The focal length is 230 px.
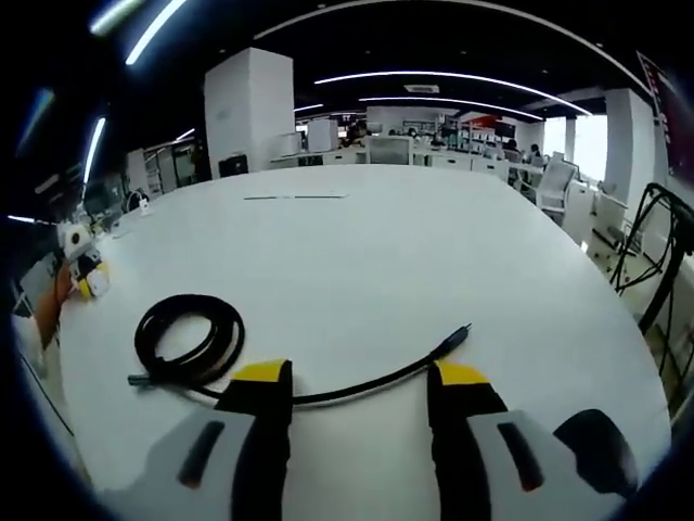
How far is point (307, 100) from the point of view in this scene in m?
4.81

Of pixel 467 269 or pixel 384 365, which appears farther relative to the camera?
pixel 467 269

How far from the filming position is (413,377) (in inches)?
4.66

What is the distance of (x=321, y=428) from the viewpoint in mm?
93

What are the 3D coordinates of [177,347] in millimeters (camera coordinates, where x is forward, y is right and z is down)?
(132, -144, 65)

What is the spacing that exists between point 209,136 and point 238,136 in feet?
2.25

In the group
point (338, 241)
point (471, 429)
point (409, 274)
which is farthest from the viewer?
point (338, 241)

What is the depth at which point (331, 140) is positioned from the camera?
91.38 inches

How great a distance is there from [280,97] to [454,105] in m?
4.58

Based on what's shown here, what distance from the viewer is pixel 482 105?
4344 mm

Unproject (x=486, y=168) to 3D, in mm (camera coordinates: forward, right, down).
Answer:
(1864, 1254, -956)

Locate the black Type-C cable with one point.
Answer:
(329, 395)

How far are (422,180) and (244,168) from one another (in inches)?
108.81

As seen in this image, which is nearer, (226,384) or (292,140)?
(226,384)

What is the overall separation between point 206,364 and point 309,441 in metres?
0.09

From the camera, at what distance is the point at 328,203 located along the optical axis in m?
0.44

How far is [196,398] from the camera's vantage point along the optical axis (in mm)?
98

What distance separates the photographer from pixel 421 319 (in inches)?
6.26
